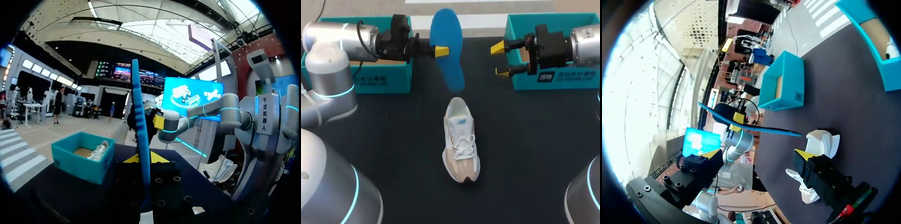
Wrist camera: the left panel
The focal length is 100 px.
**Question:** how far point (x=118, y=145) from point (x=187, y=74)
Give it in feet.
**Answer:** The estimated distance from point (x=187, y=74) to point (x=118, y=145) is 21.5 feet.

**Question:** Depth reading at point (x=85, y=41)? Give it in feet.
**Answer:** As far as I can tell, point (x=85, y=41) is 12.3 feet from the camera.

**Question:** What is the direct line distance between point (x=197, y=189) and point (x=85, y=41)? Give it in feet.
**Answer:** Going straight from point (x=197, y=189) to point (x=85, y=41) covers 23.1 feet.

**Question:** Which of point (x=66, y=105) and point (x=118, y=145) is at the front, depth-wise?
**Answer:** From the camera's viewpoint, the closer of point (x=66, y=105) and point (x=118, y=145) is point (x=118, y=145).

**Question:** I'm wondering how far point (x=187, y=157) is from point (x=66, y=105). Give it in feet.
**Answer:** Measured point to point, point (x=66, y=105) and point (x=187, y=157) are 25.5 feet apart.

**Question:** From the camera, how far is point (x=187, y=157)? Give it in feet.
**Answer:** Looking through the camera, point (x=187, y=157) is about 9.3 feet away.

